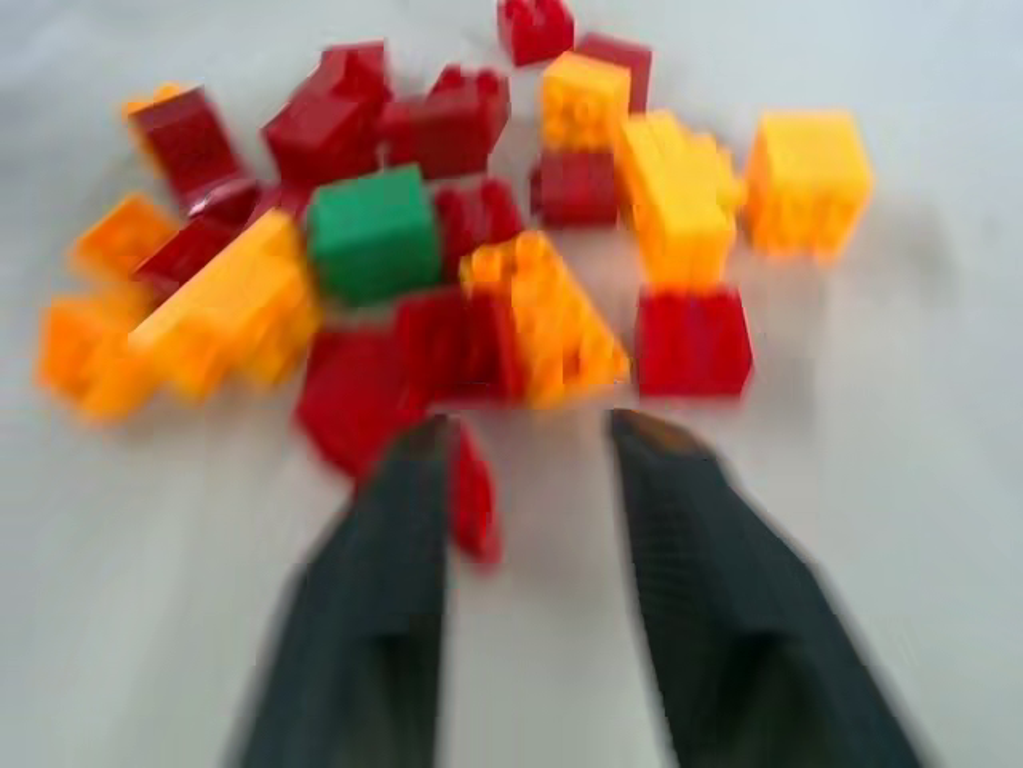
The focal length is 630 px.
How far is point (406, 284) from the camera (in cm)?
20.4
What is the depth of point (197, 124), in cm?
23.1
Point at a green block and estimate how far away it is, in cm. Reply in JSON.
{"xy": [374, 247], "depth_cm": 19.0}
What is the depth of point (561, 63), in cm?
23.2
